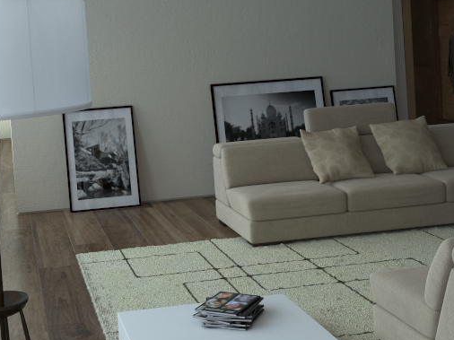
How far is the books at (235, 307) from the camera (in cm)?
391.3
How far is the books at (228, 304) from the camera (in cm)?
392.4
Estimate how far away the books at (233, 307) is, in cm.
392.5
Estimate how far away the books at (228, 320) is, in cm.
392.6
